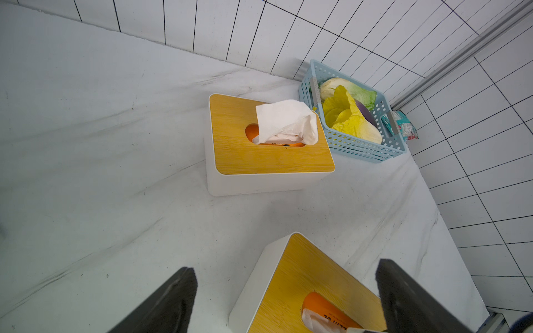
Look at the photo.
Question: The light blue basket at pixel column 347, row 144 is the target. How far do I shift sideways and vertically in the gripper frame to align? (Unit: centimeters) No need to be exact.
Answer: 17cm to the right, then 7cm down.

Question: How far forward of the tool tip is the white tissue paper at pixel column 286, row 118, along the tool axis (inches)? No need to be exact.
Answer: 8in.

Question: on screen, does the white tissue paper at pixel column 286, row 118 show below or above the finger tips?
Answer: Above.

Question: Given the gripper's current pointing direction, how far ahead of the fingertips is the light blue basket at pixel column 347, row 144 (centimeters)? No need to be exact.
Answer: 37cm.

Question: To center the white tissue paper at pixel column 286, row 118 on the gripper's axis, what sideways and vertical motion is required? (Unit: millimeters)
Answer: 14mm to the right, then 28mm up.

